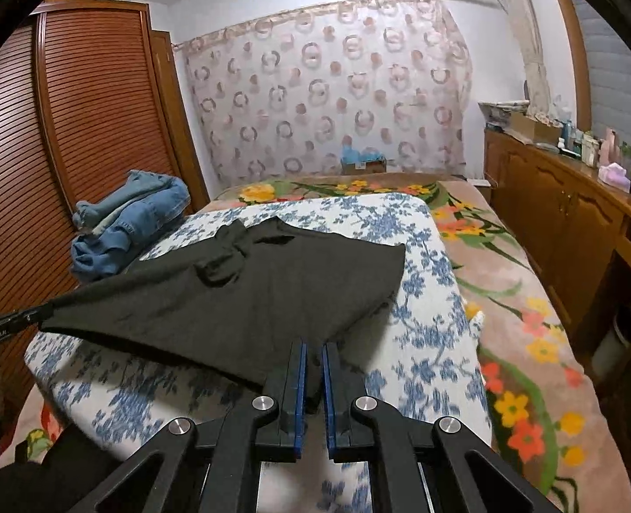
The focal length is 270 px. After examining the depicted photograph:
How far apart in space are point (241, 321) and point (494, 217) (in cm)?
110.4

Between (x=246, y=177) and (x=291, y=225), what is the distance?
2.089 m

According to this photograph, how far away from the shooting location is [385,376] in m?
0.192

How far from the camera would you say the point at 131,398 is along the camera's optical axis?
196mm

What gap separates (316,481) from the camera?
130 mm

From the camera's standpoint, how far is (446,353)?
0.199 meters

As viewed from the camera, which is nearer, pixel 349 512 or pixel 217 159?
pixel 349 512

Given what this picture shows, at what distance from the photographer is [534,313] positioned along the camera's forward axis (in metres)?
0.514

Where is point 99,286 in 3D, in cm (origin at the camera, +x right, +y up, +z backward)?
(-24.7, -2.7, -24.1)

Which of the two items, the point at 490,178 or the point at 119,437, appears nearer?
the point at 119,437

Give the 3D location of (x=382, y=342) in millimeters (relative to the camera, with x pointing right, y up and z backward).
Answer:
(57, -73, -222)

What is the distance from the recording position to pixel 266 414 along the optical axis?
6.7 centimetres

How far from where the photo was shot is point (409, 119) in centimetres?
182.1

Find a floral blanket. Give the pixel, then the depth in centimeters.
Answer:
(529, 333), 46.8 centimeters

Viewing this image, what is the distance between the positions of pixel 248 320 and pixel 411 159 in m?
2.088

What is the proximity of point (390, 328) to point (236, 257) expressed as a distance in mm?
213

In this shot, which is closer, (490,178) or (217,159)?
(490,178)

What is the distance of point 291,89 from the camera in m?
1.864
